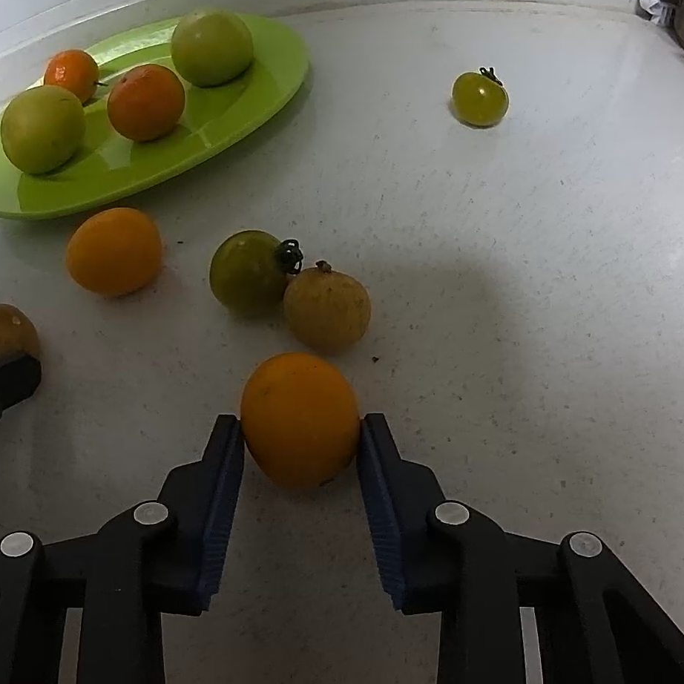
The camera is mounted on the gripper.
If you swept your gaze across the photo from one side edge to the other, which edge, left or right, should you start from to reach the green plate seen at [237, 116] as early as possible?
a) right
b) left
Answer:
b)
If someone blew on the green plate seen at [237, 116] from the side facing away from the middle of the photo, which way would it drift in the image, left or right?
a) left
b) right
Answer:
b)
